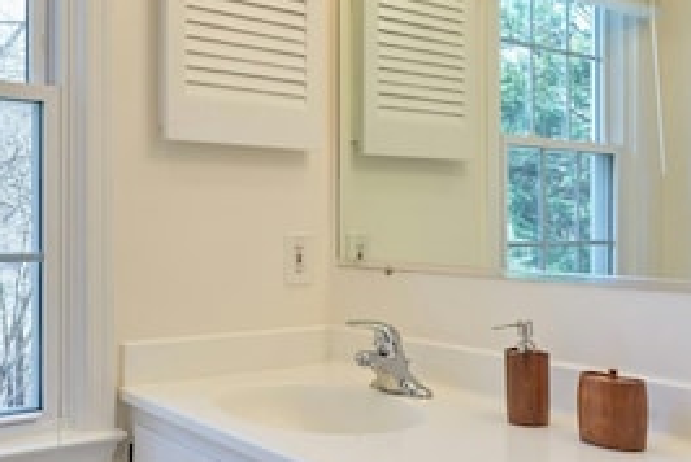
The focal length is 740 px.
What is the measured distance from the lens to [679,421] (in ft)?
4.03

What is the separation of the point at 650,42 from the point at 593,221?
12.7 inches

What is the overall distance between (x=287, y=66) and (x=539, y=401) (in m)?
0.89

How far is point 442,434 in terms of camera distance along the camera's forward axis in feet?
3.94

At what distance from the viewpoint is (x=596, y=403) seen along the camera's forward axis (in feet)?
3.81

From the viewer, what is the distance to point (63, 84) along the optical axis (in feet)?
4.56

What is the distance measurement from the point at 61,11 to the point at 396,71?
2.52ft

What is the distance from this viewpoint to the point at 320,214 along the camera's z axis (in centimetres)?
180

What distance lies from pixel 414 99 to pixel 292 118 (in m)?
0.29

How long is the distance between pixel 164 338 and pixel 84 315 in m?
0.19

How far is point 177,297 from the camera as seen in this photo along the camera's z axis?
5.05 feet

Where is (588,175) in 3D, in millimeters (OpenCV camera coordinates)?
(438, -105, 1418)

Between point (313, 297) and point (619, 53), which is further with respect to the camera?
point (313, 297)

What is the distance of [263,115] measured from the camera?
162 centimetres

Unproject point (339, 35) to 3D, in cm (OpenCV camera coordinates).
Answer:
(-3, -49, 181)

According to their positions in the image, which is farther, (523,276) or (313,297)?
(313,297)

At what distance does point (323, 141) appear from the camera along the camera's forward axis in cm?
177

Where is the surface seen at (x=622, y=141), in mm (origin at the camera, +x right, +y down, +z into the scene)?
(481, -161, 1369)

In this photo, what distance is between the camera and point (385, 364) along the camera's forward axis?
151cm

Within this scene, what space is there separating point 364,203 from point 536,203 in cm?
44
